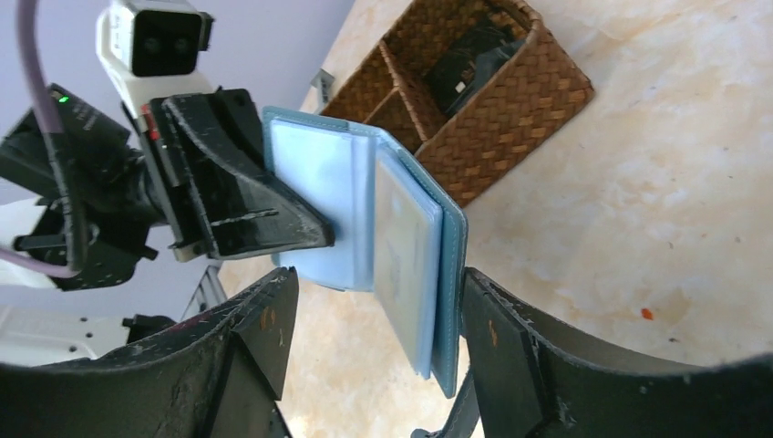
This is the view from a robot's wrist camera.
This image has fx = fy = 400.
Horizontal move in the image needed to bring the card holder at (320, 150) to the stiff woven basket at (468, 148): right.
the depth move for the card holder at (320, 150) to reach the stiff woven basket at (468, 148), relative to the camera, is farther
